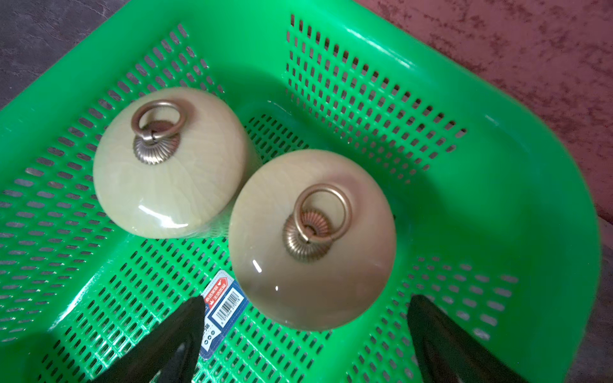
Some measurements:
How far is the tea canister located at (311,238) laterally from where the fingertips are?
3 mm to the right
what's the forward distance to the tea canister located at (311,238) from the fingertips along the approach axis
approximately 11 mm
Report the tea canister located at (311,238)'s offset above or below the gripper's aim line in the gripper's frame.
28 mm up
